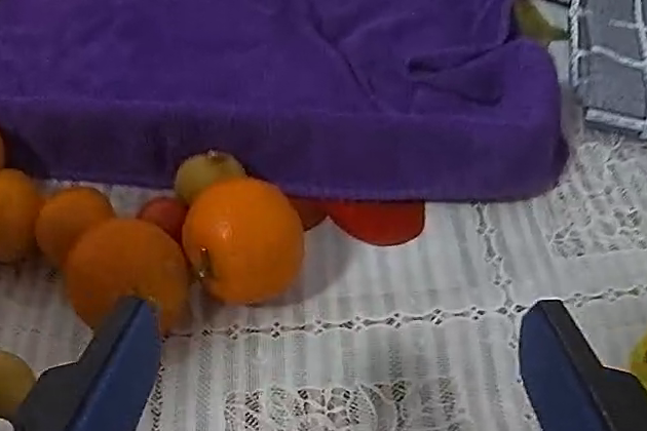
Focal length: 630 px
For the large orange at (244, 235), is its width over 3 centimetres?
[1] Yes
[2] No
[1] Yes

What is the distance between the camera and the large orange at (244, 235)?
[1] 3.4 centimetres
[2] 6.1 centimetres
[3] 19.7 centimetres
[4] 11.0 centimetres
[3] 19.7 centimetres

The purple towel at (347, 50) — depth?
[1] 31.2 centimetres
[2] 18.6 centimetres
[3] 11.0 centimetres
[1] 31.2 centimetres

